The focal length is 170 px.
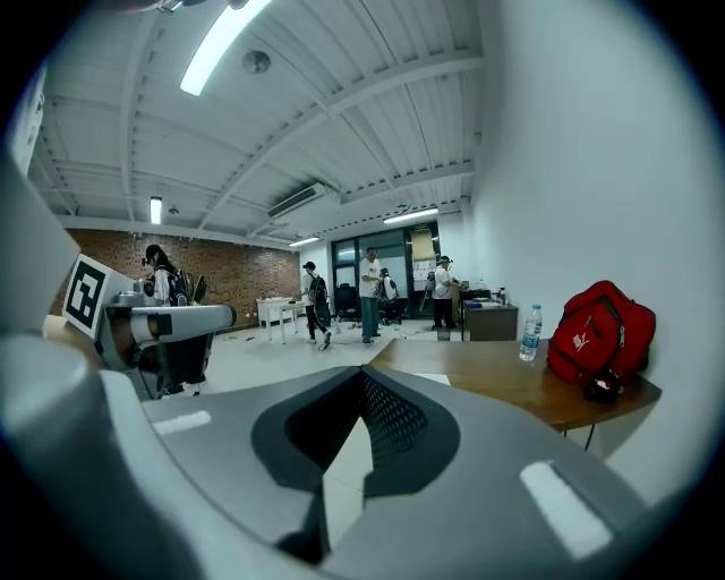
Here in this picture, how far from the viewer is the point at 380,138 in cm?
181.2

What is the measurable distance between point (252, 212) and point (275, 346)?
2936 mm

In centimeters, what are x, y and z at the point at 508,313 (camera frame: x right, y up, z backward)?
(137.6, -27.0, -133.6)

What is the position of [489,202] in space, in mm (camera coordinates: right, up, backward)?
(1631, 1067, -1788)

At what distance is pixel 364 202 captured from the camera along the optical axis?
3540mm

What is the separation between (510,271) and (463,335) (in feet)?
4.37

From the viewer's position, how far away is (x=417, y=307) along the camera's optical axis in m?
4.31

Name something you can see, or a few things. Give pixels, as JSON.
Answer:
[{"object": "pale sheet", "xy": [432, 376]}]

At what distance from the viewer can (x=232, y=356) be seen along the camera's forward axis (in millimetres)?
2341

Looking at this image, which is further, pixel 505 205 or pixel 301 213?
pixel 301 213

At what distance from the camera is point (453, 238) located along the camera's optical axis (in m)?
3.65

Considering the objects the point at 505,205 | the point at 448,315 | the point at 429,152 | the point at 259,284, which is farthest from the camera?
the point at 259,284

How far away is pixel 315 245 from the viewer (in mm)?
5484

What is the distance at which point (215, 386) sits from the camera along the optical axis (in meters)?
1.46

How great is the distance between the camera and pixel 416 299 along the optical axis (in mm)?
4331

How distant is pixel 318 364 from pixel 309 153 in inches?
114.69

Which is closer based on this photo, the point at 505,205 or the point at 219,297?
the point at 505,205

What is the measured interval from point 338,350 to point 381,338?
0.85 metres
